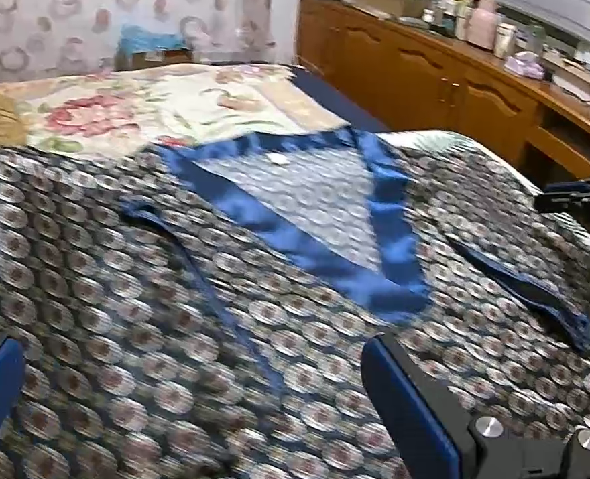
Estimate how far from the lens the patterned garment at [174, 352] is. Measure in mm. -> 198 millimetres
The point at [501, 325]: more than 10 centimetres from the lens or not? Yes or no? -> yes
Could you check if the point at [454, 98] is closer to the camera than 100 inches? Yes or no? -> yes
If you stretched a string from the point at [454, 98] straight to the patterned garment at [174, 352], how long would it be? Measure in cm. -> 156.0 centimetres
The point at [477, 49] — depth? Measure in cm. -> 151.4 centimetres
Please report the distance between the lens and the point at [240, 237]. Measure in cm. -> 27.6 centimetres
